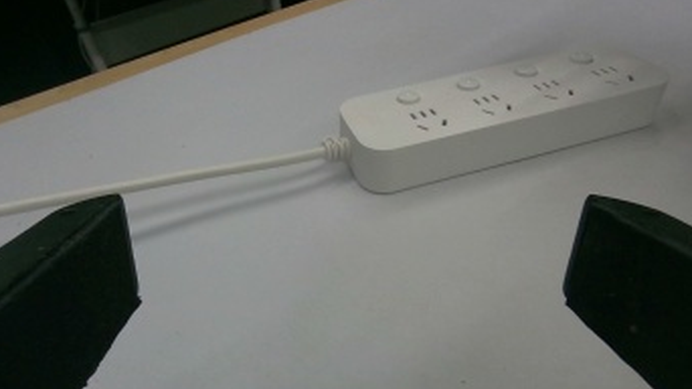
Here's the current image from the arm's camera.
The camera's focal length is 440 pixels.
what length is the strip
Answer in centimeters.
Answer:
20.3 cm.
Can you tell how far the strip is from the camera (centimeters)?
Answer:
26.2 cm.
